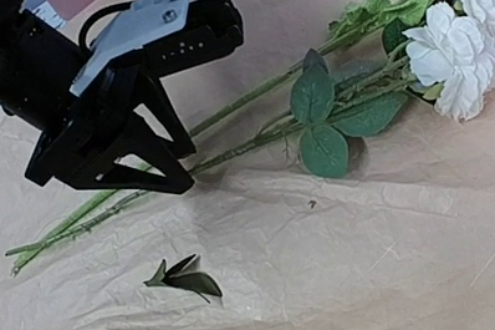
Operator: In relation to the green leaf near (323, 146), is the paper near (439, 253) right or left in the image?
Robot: Right.
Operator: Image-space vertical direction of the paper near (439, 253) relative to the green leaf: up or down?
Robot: Down.
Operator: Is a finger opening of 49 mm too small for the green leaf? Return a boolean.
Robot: False
